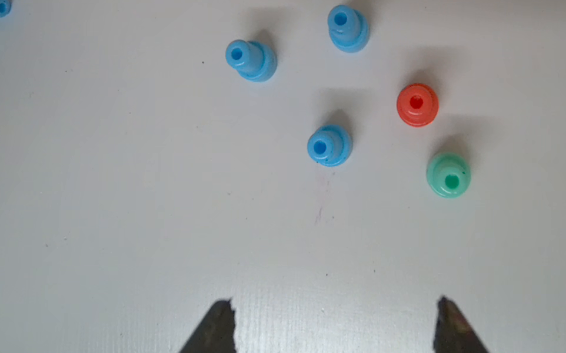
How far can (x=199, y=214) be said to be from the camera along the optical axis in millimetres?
306

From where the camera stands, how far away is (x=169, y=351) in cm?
32.3

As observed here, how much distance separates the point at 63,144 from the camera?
0.337 metres

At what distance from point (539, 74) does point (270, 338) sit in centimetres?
24.3

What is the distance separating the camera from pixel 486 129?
0.238m

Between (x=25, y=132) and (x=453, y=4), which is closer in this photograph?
(x=453, y=4)

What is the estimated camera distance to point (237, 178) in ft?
0.966

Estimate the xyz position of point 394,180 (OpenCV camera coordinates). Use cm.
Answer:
(7.6, 0.2, 26.0)

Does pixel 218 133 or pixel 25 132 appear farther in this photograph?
pixel 25 132

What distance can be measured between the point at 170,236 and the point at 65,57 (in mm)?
159

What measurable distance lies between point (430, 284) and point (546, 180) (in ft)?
0.314

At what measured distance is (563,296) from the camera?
23.6cm

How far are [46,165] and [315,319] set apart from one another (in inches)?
9.35

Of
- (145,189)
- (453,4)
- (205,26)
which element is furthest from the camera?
(145,189)

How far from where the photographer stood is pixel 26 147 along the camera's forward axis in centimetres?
34.8

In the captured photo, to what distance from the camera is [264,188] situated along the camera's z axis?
0.948ft

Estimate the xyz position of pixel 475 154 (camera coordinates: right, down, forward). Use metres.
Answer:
(0.124, -0.013, 0.242)

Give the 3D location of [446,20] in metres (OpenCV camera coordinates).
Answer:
(0.108, -0.096, 0.238)

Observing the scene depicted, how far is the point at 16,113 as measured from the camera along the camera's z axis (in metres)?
0.348

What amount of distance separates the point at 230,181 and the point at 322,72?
99mm

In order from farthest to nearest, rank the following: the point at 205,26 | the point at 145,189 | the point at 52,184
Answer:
1. the point at 52,184
2. the point at 145,189
3. the point at 205,26

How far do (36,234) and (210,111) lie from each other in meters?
0.172

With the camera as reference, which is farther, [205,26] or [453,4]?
[205,26]
